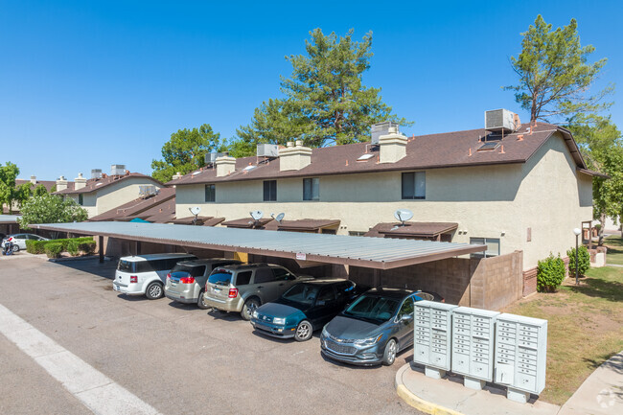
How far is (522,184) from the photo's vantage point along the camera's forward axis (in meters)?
17.2

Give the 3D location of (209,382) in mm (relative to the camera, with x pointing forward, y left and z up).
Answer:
(9273, 2306, -3963)

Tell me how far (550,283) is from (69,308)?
65.8 ft

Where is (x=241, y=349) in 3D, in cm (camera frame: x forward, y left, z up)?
(1147, 197, -396)

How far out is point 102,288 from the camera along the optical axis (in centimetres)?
2077

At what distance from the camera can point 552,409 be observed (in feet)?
25.2

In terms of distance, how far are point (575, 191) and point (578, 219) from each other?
1820mm

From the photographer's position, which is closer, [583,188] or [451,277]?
[451,277]

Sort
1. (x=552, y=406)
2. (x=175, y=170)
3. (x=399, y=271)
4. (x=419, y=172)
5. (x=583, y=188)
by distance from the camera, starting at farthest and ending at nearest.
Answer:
1. (x=175, y=170)
2. (x=583, y=188)
3. (x=419, y=172)
4. (x=399, y=271)
5. (x=552, y=406)

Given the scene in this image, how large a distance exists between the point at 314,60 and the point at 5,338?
38918mm

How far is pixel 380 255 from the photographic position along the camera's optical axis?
36.6 ft

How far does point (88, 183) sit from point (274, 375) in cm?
4733

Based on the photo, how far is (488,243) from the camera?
696 inches

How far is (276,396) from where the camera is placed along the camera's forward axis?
28.1 ft

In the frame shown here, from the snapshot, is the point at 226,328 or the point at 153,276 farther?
the point at 153,276

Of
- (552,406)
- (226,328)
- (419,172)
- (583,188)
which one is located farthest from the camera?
(583,188)

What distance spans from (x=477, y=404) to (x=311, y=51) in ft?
140

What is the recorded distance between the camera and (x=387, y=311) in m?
10.9

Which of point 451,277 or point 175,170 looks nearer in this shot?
point 451,277

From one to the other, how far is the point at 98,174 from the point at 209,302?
4212 centimetres

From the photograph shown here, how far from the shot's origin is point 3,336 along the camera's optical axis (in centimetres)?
1274

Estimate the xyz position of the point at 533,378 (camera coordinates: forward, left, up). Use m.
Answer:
(7.85, -4.24, -3.26)

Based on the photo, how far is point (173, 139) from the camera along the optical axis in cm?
6044
